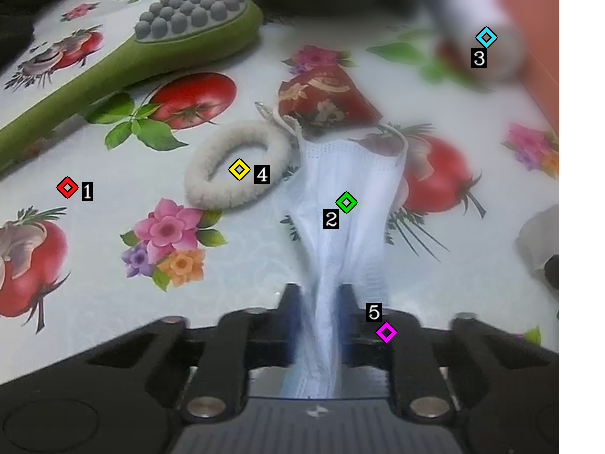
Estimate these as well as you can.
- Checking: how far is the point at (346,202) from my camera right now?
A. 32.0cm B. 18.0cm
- B.
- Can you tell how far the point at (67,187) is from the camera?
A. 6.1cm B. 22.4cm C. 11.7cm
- B.
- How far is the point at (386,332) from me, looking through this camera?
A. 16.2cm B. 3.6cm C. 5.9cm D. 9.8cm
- D.
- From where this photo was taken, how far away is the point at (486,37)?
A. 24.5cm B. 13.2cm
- A.
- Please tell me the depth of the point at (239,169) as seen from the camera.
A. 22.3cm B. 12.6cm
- A.
